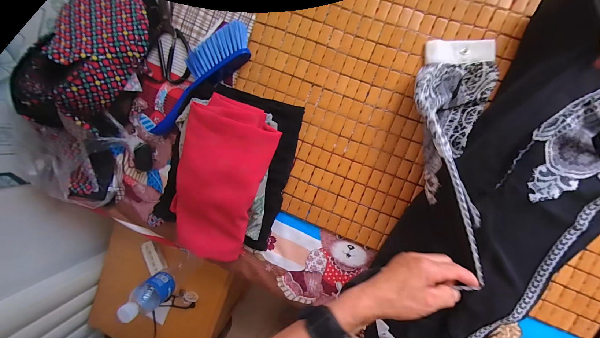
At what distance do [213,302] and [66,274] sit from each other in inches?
16.41

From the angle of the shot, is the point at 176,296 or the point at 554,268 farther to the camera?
the point at 176,296

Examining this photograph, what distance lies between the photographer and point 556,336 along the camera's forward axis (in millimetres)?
429

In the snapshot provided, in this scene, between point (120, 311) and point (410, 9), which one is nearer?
point (410, 9)

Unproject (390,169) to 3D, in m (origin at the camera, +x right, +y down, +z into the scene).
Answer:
(0.164, 0.001, 0.459)

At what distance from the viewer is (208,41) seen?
446 millimetres

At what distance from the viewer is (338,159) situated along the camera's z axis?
0.474m

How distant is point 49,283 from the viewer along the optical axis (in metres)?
0.668

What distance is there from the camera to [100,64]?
429mm

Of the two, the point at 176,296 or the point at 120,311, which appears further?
the point at 176,296

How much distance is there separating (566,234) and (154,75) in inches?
31.01

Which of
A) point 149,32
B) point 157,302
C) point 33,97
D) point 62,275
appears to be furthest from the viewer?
point 62,275

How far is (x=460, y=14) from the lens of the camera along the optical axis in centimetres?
42.3

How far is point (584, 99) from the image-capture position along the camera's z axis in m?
0.399

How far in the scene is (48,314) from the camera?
684mm

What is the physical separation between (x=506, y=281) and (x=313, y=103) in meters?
0.451

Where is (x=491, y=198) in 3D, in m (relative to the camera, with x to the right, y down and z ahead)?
(0.323, 0.049, 0.426)

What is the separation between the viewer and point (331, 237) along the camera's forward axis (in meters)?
0.490

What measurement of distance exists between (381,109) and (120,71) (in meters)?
0.476

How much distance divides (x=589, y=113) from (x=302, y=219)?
497 mm

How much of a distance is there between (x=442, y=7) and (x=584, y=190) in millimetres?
380

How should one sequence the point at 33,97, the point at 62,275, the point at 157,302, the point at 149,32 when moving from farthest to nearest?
the point at 62,275, the point at 157,302, the point at 149,32, the point at 33,97

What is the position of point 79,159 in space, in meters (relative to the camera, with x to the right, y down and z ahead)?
(-0.438, -0.019, 0.501)
